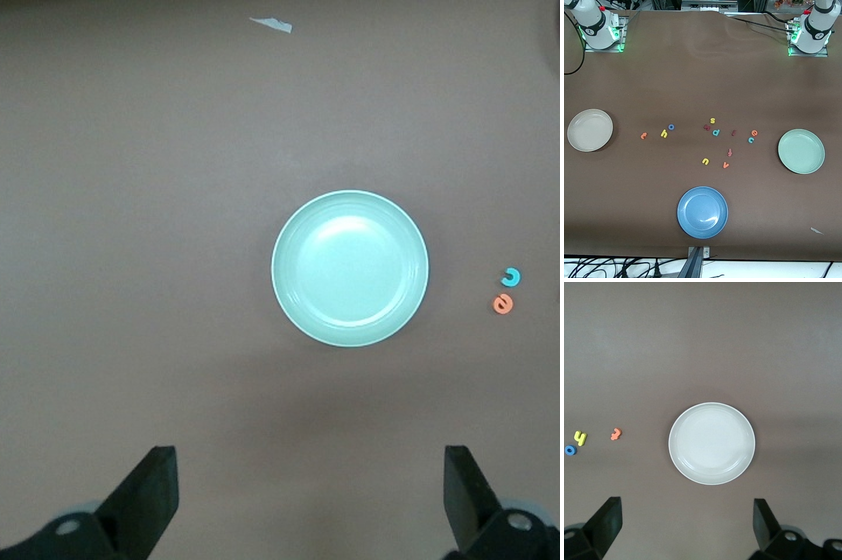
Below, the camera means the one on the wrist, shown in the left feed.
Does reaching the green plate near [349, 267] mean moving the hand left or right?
That's right.

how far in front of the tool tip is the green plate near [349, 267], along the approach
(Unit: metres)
Estimated 0.429 metres.

